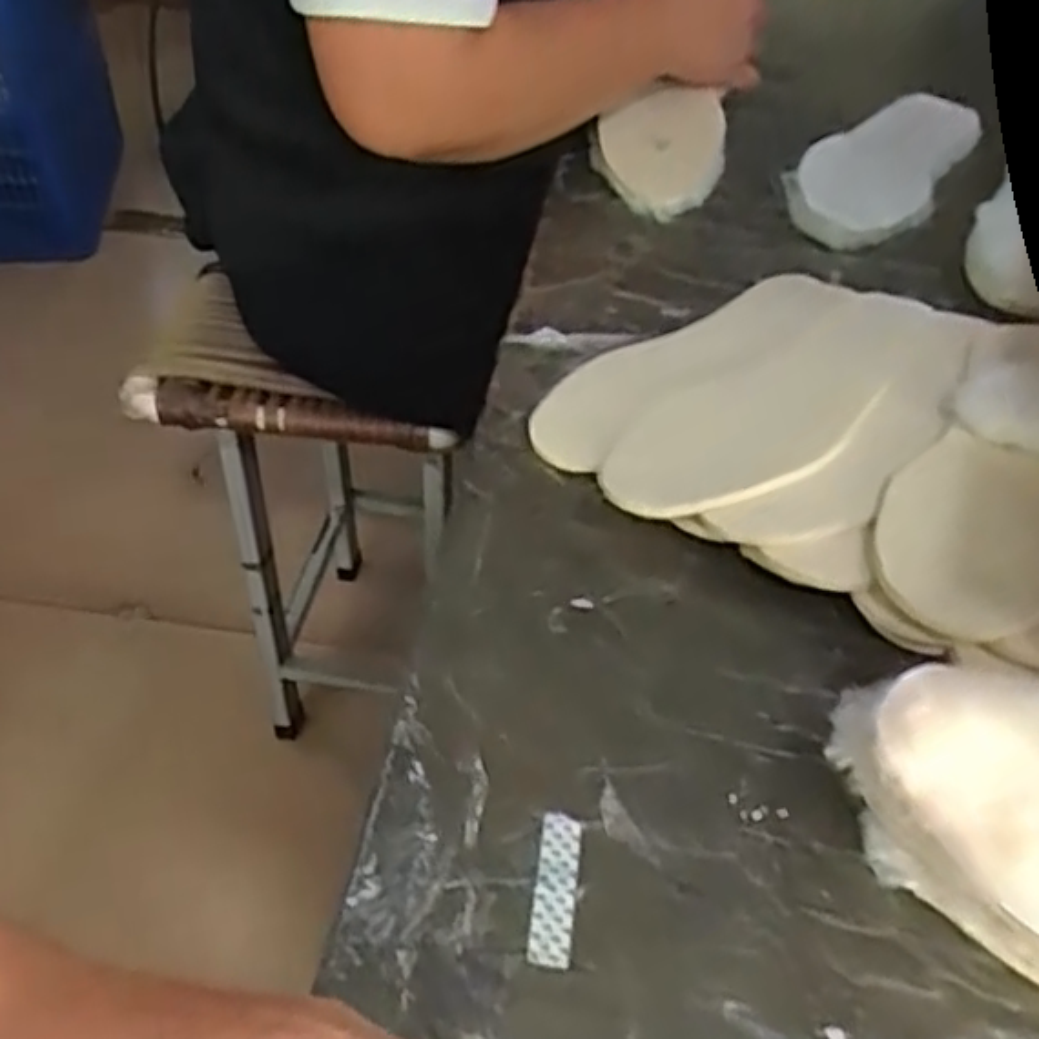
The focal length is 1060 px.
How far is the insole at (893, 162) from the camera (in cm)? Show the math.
Opposite edges: (791, 222), (980, 122)
Physical span ≈ 15.8 cm
Apparent span = √((980 − 791)² + (222 − 122)²) = 214 px
Distance = focal length × physical span ÷ apparent span = 1060 × 15.8 ÷ 214 = 78.3 cm
